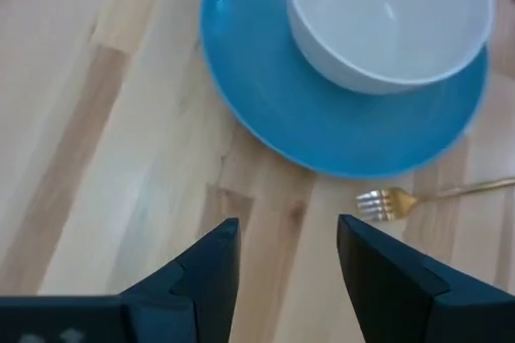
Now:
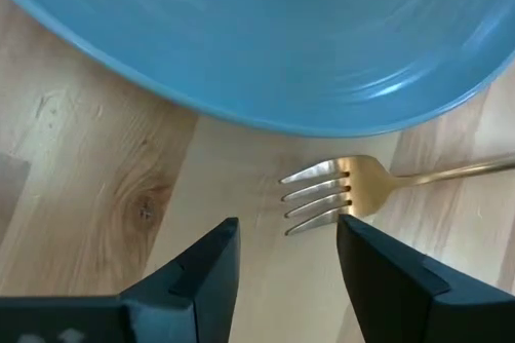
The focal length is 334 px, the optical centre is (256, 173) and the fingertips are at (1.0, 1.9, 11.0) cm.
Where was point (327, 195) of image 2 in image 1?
[378, 208]
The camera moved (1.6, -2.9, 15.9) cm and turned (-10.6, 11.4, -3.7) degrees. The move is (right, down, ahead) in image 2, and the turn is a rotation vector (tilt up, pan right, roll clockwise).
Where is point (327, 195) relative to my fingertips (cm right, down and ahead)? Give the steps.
Same point in image 1: (378, 208)
Lens distortion: small
With the camera's turn undone = (378, 208) rotated by (10.6, -11.4, 3.7) degrees = (306, 151)
Parallax in y = 151 − 195 = -44 px
Pixels from centre = 151 − 173 = -22 px
Depth = (focal length × move down − pixels from centre × move ahead) / parallax = (334 × (-2.9) − (-22) × 15.9) / (-44) = (-968.6 − (-349.8)) / (-44) = -618.8 / (-44) = 14.1 cm
Right of the camera = (x − centre x) × depth / focal length = (327 − 256) × 14.1 / 334 = 3.0 cm
Down from the camera = (y − centre y) × depth / focal length = (195 − 173) × 14.1 / 334 = 0.9 cm
From the fingertips = (right, down, depth) − fingertips = (3.0, 0.9, 14.1) − (1.0, 1.9, 11.0) = (2.0, -1.0, 3.1) cm
Between the fingers? no
